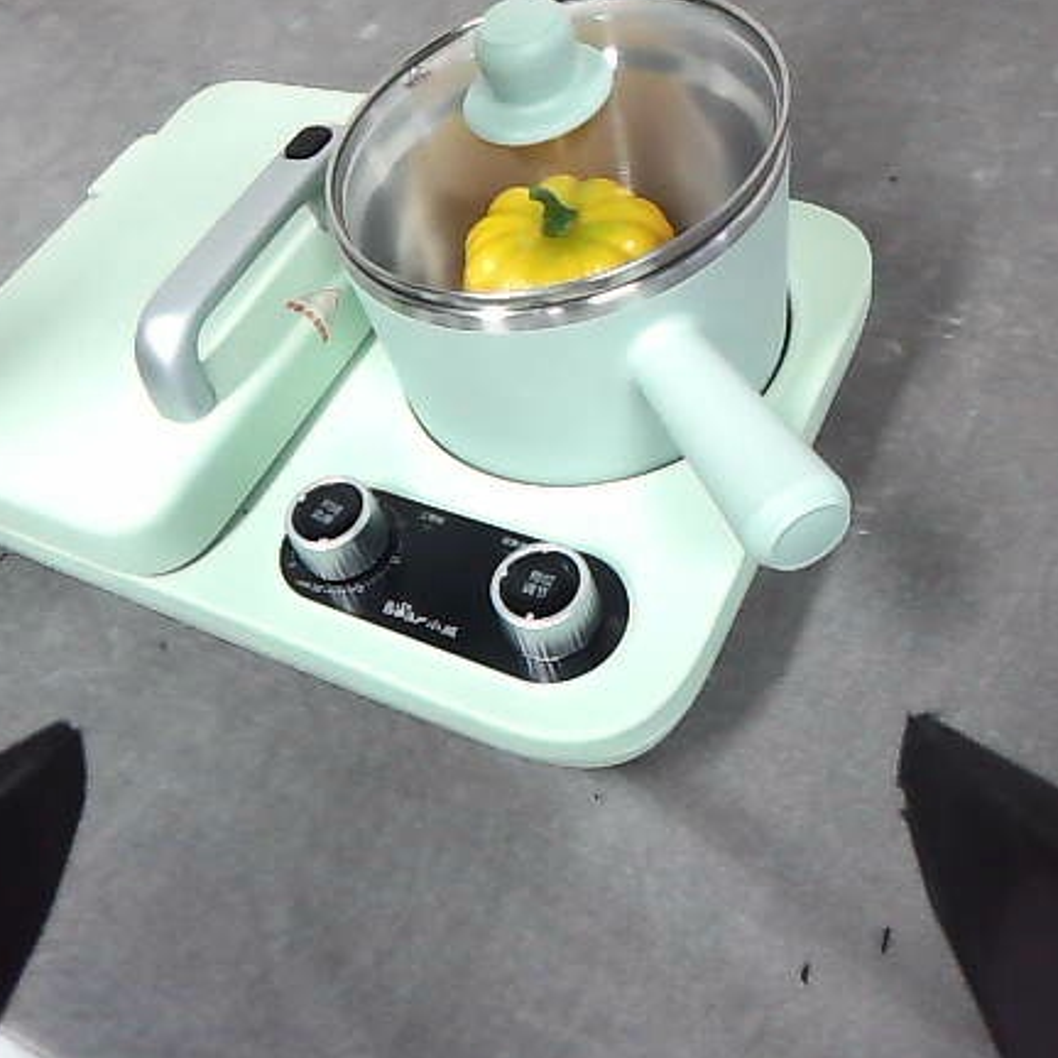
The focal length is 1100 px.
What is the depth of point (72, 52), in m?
0.817
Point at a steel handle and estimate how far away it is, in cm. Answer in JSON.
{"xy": [172, 317], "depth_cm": 39.6}
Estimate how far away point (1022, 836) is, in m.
0.096
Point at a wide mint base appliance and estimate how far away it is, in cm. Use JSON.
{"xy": [300, 520], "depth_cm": 38.7}
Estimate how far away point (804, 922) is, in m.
0.339
